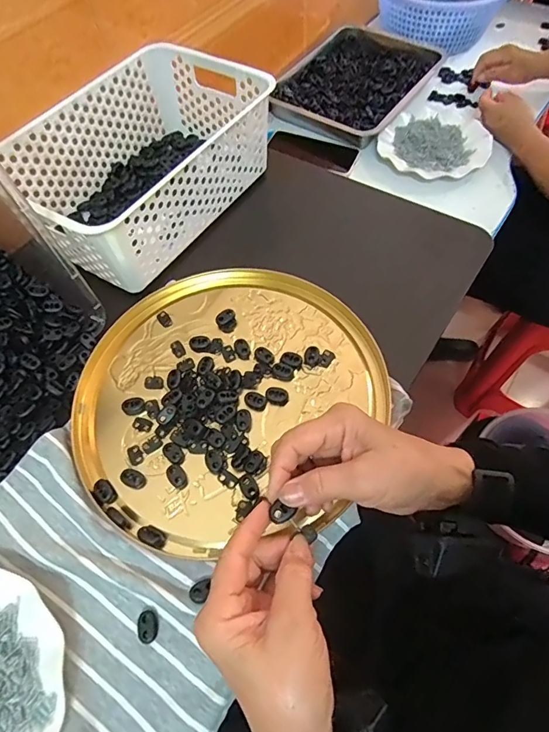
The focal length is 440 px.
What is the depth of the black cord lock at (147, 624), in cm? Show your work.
Edges: (147, 609), (147, 644)
Real span ≈ 2.7 cm
Span in pixels = 644 - 609 = 35 px
Distance = focal length · real span / span in pixels = 440 · 2.7 / 35 = 33.9 cm
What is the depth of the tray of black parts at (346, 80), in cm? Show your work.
Edges: (271, 110), (443, 56)
Real span ≈ 34.5 cm
Span in pixels = √((443 - 271)² + (110 - 56)²) = 180 px
Distance = focal length · real span / span in pixels = 440 · 34.5 / 180 = 84.3 cm
